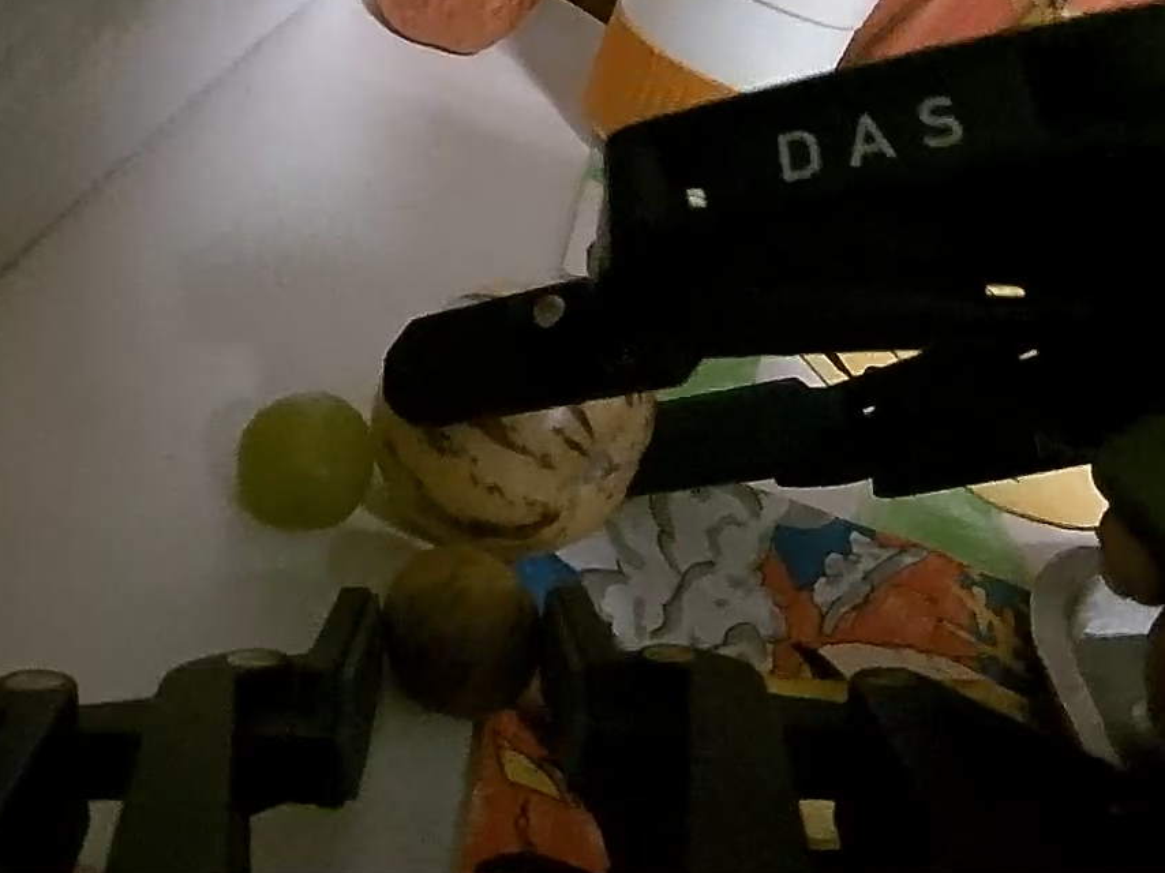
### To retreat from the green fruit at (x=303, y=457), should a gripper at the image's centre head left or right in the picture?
Right.

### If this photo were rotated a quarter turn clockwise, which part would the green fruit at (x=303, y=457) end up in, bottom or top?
Top.

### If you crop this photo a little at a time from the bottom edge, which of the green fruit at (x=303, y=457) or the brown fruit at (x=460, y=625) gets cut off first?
The brown fruit.

